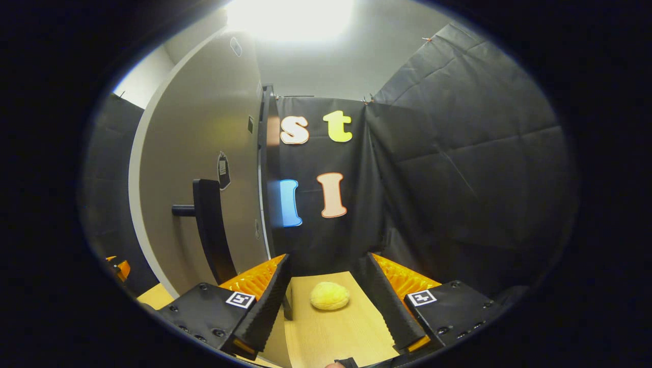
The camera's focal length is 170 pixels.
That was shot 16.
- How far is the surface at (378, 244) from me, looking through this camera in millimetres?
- Approximately 915 millimeters
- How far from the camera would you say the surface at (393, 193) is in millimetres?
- Approximately 814 millimeters
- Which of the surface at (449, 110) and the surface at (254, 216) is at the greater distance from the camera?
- The surface at (449, 110)
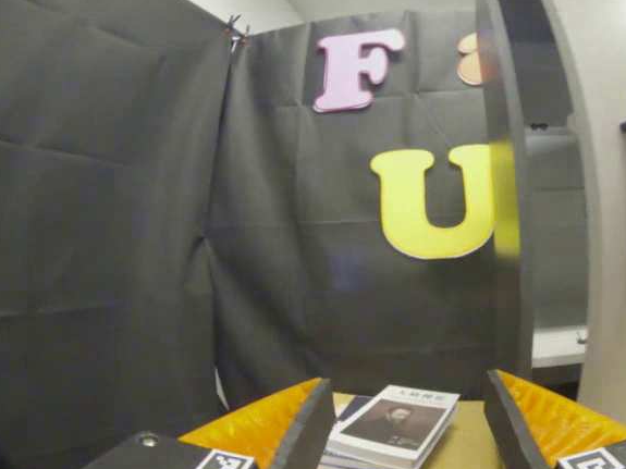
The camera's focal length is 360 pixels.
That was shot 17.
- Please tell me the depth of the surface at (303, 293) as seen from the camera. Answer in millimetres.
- Approximately 1023 millimeters
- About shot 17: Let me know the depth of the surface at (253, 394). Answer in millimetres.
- Approximately 1083 millimeters
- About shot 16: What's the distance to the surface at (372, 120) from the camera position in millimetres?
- Approximately 936 millimeters
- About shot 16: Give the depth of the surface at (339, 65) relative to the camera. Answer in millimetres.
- Approximately 1065 millimeters
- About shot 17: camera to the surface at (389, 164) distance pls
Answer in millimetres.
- Approximately 948 millimeters
